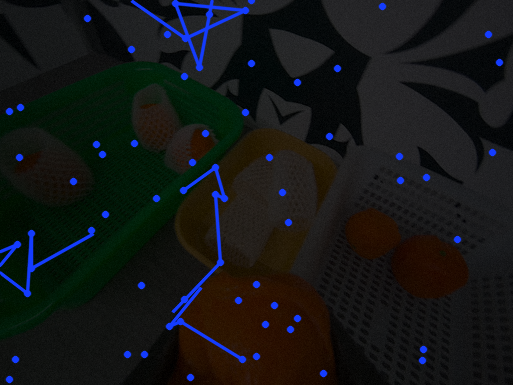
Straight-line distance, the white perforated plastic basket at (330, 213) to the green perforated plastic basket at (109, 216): 317 mm.
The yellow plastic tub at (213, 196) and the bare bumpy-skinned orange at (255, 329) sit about 277 mm from each other.
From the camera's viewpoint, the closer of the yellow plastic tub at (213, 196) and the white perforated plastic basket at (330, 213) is the white perforated plastic basket.
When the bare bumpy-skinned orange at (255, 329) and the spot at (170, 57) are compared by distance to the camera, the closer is the bare bumpy-skinned orange at (255, 329).
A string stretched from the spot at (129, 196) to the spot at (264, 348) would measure 355 mm.
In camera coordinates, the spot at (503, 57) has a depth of 269 mm.
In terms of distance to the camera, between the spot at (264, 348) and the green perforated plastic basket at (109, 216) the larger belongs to the green perforated plastic basket at (109, 216).
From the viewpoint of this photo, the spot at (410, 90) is 334 mm away.
